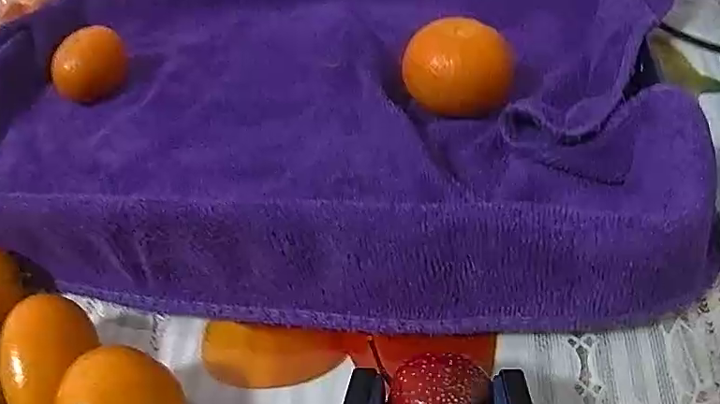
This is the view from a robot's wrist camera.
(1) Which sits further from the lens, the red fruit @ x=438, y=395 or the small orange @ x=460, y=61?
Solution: the small orange
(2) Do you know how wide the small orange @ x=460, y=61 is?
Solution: about 4.0 centimeters
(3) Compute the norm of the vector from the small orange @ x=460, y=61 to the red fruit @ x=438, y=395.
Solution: about 12.3 centimeters
